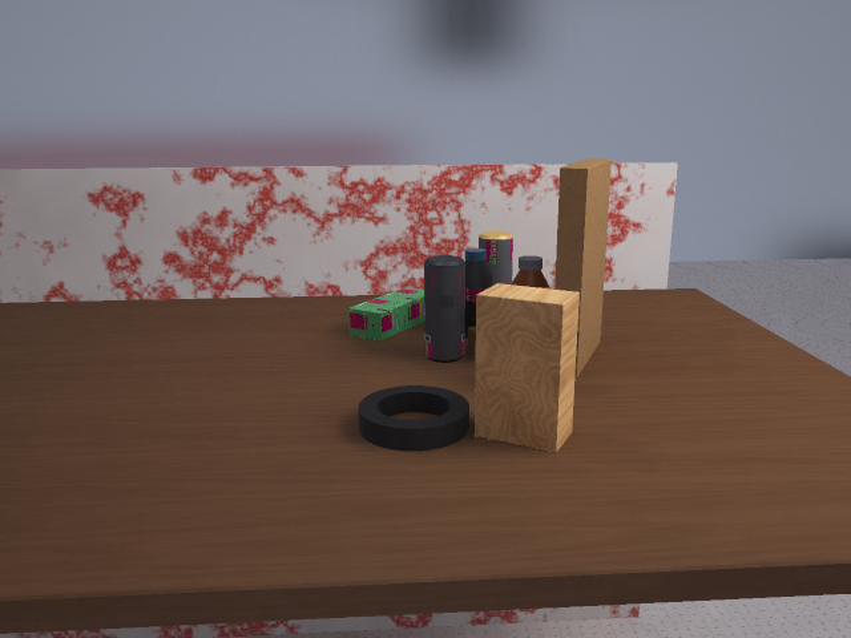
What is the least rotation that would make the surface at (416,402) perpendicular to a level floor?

roughly 0 degrees

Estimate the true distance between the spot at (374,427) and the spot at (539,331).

roughly 19 cm

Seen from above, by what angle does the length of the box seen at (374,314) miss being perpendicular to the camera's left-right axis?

roughly 32 degrees

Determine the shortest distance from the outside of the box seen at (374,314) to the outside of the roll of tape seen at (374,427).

roughly 24 cm

